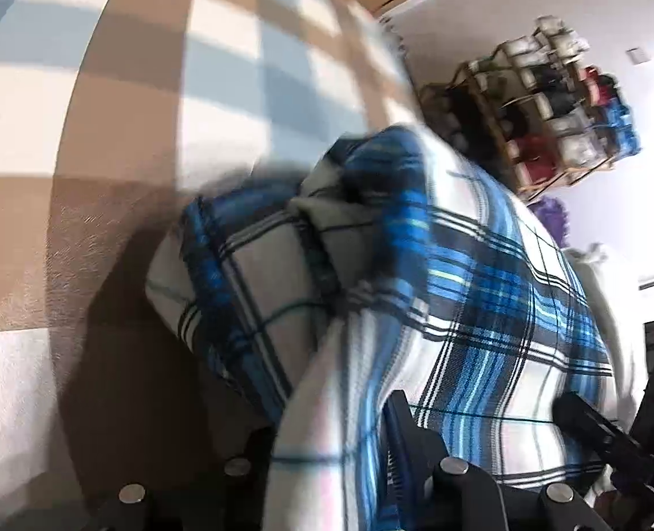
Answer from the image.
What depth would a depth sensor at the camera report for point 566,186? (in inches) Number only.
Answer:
46.5
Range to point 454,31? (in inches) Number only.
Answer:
60.1
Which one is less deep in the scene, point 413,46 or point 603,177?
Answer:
point 603,177
